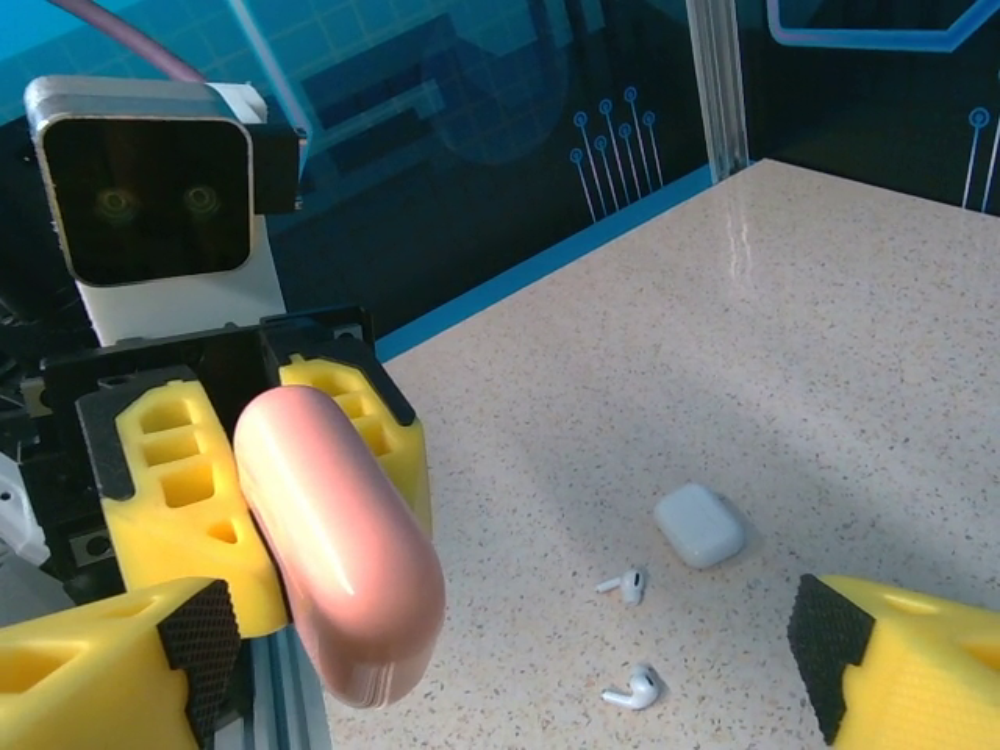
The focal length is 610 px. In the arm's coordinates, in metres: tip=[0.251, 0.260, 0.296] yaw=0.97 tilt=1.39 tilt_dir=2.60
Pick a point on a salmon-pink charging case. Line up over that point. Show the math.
Salmon-pink charging case: at (338, 547)
Spot straight below the gripper: below the image
Error right in the image ≈ -0.025 m
Error up in the image ≈ 0.008 m
Image right, in the arm's axes = (cos(yaw), sin(yaw)) = (cos(0.97), sin(0.97)) = (0.565, 0.825)
Image up, in the arm's axes = (-sin(yaw), cos(yaw)) = (-0.825, 0.565)
Move = error right × image right + error up × image up = -0.025 × (0.565, 0.825) + 0.008 × (-0.825, 0.565) = (-0.021, -0.016) m
New position = tip + move = (0.251, 0.260) + (-0.021, -0.016) = (0.230, 0.244) m
Length of the move = √((-0.021)² + (-0.016)²) = 0.026 m
Already lined up (within 0.02 m)? 0.026 ≥ 0.02, so no
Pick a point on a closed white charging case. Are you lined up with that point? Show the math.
Closed white charging case: at (699, 524)
Spot straight below the gripper: below the image
Error right in the image ≈ 0.046 m
Error up in the image ≈ 0.210 m
Image right, in the arm's axes = (cos(yaw), sin(yaw)) = (cos(0.97), sin(0.97)) = (0.565, 0.825)
Image up, in the arm's axes = (-sin(yaw), cos(yaw)) = (-0.825, 0.565)
Move = error right × image right + error up × image up = 0.046 × (0.565, 0.825) + 0.210 × (-0.825, 0.565) = (-0.147, 0.157) m
New position = tip + move = (0.251, 0.260) + (-0.147, 0.157) = (0.104, 0.417) m
Length of the move = √((-0.147)² + 0.157²) = 0.215 m
Lined up (within 0.02 m)? 0.215 ≥ 0.02, so no
